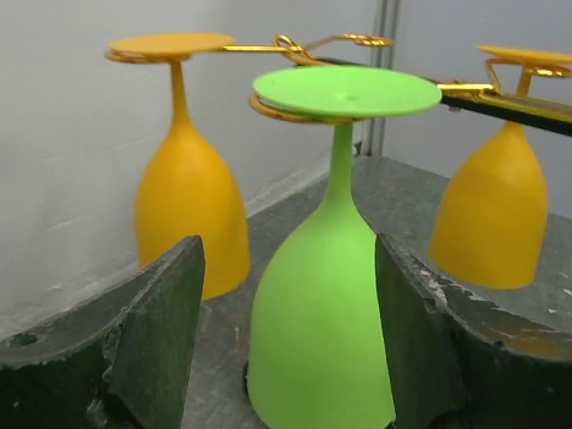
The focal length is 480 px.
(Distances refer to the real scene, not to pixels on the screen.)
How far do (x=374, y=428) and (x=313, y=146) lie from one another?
0.584 m

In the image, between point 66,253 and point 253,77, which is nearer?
point 66,253

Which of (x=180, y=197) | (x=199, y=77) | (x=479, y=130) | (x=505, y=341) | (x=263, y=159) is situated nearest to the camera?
(x=505, y=341)

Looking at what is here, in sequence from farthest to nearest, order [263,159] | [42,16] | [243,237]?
1. [263,159]
2. [42,16]
3. [243,237]

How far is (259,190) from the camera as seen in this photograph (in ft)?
2.294

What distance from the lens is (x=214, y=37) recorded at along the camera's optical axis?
30.5 centimetres

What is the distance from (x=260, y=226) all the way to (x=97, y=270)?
21.8 centimetres

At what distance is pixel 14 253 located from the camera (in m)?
0.446

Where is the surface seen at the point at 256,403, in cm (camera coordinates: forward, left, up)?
(25.7, 1.6, -9.9)

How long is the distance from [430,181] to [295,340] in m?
0.621

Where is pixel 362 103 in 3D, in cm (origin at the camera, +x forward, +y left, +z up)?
(17.2, -2.8, 4.1)

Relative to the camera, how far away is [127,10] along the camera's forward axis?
443 mm

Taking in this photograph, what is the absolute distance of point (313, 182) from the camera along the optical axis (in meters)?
0.767

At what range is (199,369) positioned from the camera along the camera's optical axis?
438 millimetres

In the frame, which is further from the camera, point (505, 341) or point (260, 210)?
point (260, 210)

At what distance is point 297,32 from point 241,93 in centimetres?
12.8

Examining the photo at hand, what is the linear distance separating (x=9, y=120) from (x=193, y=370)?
26.9cm

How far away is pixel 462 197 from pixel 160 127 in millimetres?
328

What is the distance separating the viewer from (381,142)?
2.974 ft

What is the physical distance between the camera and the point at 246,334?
1.566ft

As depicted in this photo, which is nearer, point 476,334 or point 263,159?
point 476,334

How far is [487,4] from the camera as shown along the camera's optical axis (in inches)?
27.32

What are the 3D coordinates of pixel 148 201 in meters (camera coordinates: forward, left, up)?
(0.315, 0.090, 0.009)
